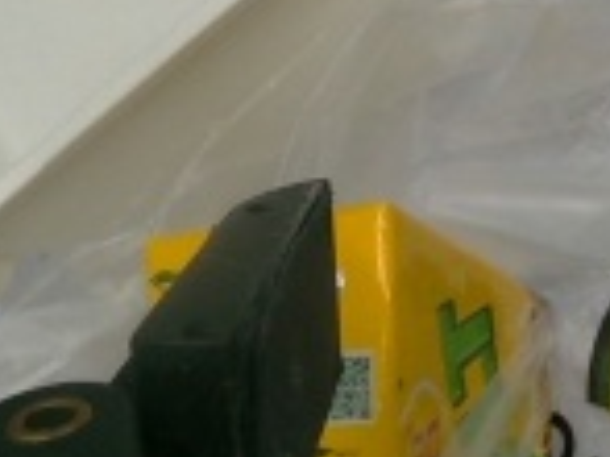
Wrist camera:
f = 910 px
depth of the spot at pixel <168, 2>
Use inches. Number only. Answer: 11.4
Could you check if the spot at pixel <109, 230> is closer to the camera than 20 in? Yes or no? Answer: Yes
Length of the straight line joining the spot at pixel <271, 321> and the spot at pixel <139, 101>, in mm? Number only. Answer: 121
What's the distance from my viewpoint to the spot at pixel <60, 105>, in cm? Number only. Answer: 29.9
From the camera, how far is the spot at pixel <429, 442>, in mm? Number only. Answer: 133
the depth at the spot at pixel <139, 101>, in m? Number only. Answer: 0.192
